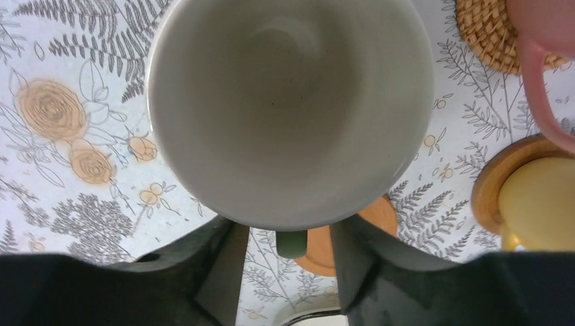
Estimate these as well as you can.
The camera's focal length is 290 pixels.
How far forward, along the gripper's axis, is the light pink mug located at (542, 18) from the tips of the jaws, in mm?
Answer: 64
